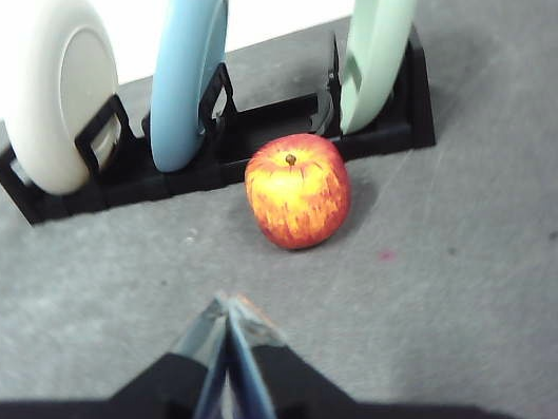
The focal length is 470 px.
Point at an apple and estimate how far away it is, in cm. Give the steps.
Pixel: (296, 182)
Edge pixels: (281, 138), (316, 243)
Apparent size = √((316 - 281)² + (243 - 138)²) = 111 px
True size ≈ 7.5 cm
Depth = focal length × true size / apparent size = 470 × 7.5 / 111 = 31.8 cm
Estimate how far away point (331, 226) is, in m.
0.308
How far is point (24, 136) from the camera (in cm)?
39.3
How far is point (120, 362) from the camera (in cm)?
30.4
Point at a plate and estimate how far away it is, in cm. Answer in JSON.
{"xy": [195, 25], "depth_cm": 34.5}
